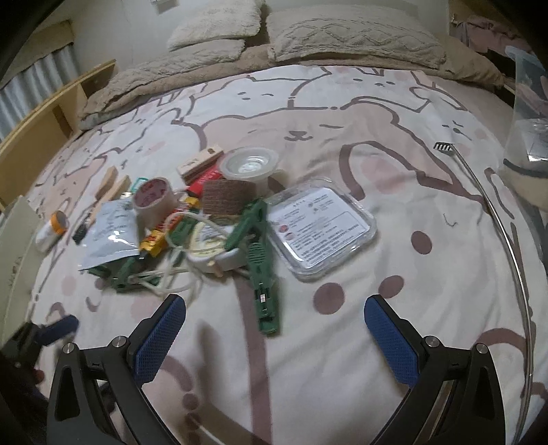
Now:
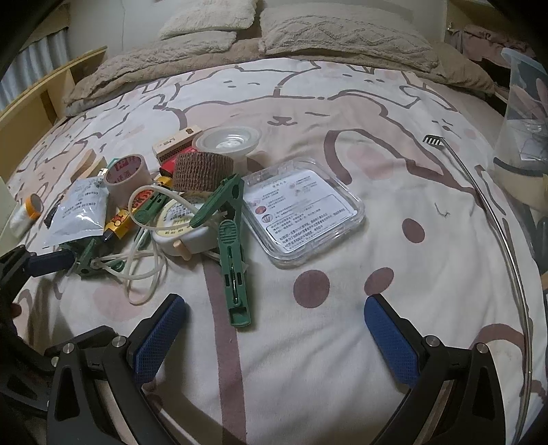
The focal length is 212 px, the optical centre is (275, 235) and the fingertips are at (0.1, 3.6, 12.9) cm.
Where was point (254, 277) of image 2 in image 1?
[279, 290]
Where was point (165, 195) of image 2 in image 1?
[195, 219]
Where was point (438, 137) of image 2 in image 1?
[448, 143]
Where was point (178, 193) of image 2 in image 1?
[207, 217]
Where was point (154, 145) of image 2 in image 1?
[178, 166]
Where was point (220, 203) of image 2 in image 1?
[248, 228]
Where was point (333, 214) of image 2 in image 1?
[348, 230]
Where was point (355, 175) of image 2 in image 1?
[368, 190]
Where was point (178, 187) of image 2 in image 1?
[208, 211]
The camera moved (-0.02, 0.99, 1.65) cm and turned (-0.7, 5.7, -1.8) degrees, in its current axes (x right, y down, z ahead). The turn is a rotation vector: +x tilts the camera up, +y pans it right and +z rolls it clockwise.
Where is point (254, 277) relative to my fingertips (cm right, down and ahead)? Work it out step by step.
Same point in image 1: (279, 290)
Lens distortion: small
With the camera's turn undone = (279, 290) rotated by (0.7, -5.7, 1.8) degrees = (256, 287)
Shift in y = 287 - 277 = 10 px
Pixels from centre = 287 - 235 = 52 px
Depth = (focal length × move down - pixels from centre × move ahead) / shift = (212 × 0.99 - 52 × 1.65) / 10 = (209.88 - 85.8) / 10 = 124.08 / 10 = 12.4 cm
Right of the camera = (x - centre x) × depth / focal length = (254 - 275) × 12.4 / 212 = -1.2 cm
Down from the camera = (y - centre y) × depth / focal length = (277 - 235) × 12.4 / 212 = 2.5 cm
Offset = (right, down, depth) - fingertips = (-1.2, 2.5, 12.4) - (0.1, 3.6, 12.9) = (-1.3, -1.1, -0.5) cm
Between the fingers? maybe
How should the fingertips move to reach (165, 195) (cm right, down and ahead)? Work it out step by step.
Same point in image 1: (195, 219)
Lens distortion: too large to triangulate
Estimated depth ≈ 13.0 cm
Right of the camera ≈ -7.6 cm
Down from the camera ≈ -2.7 cm
Offset = (right, down, depth) - fingertips = (-7.6, -2.7, 13.0) - (0.1, 3.6, 12.9) = (-7.7, -6.3, 0.1) cm
Between the fingers? no
